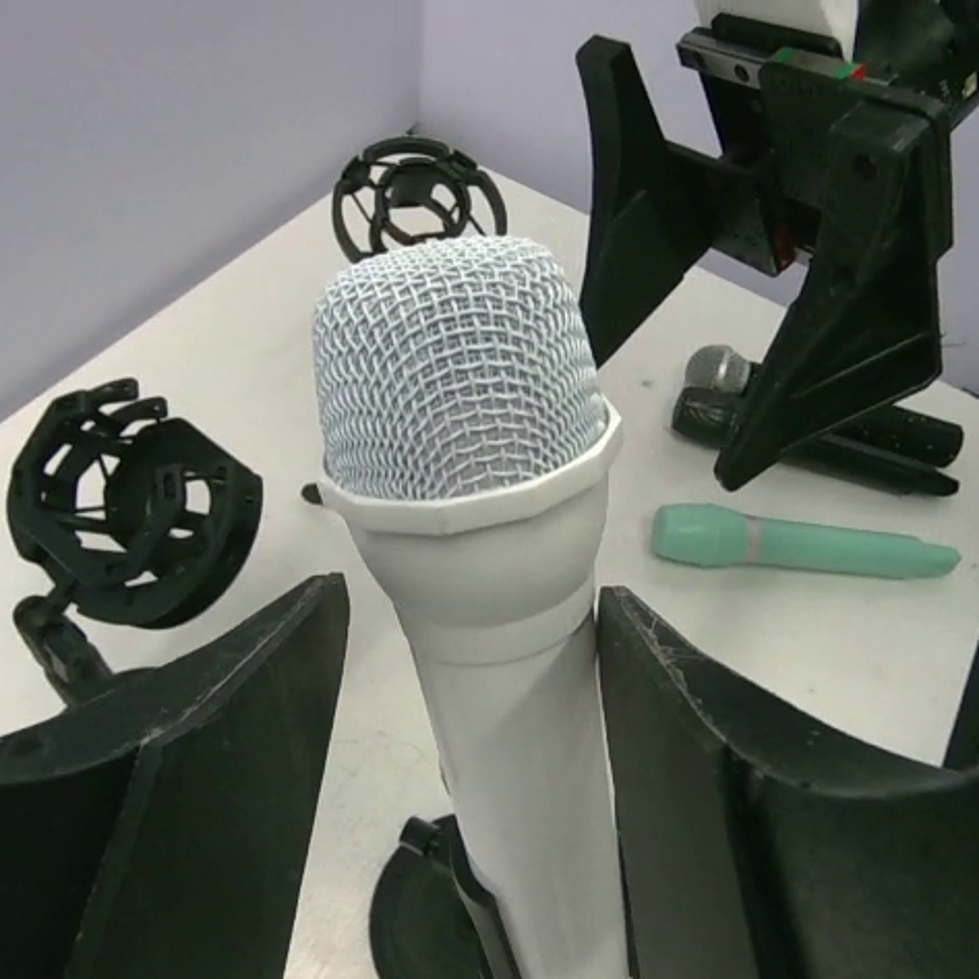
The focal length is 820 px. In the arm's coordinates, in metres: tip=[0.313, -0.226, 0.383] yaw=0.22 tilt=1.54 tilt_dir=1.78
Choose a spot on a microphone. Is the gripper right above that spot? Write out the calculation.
Microphone: pixel (468, 425)
Where the gripper would land: (467, 599)
Gap right in the picture ≈ -0.003 m
Gap up in the picture ≈ 0.003 m
Picture right, in the arm's axes = (cos(yaw), sin(yaw)) = (cos(0.22), sin(0.22)) = (0.976, 0.218)
Picture up, in the arm's axes = (-sin(yaw), cos(yaw)) = (-0.218, 0.976)
Move = gap right * picture right + gap up * picture up = -0.003 * (0.976, 0.218) + 0.003 * (-0.218, 0.976) = (-0.004, 0.002) m
Target = tip + move = (0.313, -0.226) + (-0.004, 0.002) = (0.309, -0.224) m
Distance to move = sqrt((-0.004)^2 + 0.002^2) = 0.004 m
Lined up (within 0.02 m)? 0.004 < 0.02, so yes
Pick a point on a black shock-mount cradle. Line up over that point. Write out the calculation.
Black shock-mount cradle: pixel (174, 518)
Where the gripper would land: (467, 599)
Gap right in the picture ≈ -0.109 m
Gap up in the picture ≈ 0.110 m
Picture right, in the arm's axes = (cos(yaw), sin(yaw)) = (cos(0.22), sin(0.22)) = (0.976, 0.218)
Picture up, in the arm's axes = (-sin(yaw), cos(yaw)) = (-0.218, 0.976)
Move = gap right * picture right + gap up * picture up = -0.109 * (0.976, 0.218) + 0.110 * (-0.218, 0.976) = (-0.130, 0.084) m
Target = tip + move = (0.313, -0.226) + (-0.130, 0.084) = (0.183, -0.142) m
Distance to move = sqrt((-0.130)^2 + 0.084^2) = 0.155 m
Lined up before moving (within 0.02 m)? 0.155 >= 0.02, so no
